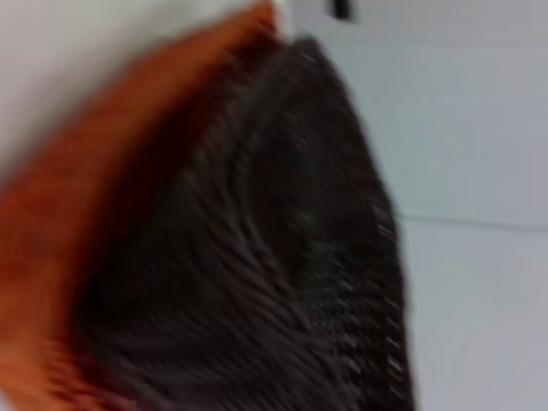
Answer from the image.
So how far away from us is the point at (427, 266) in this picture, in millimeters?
About 795 mm.

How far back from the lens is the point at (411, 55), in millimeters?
About 693 mm.

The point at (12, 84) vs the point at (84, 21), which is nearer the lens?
The point at (12, 84).

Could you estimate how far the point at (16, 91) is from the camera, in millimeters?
About 258 mm.

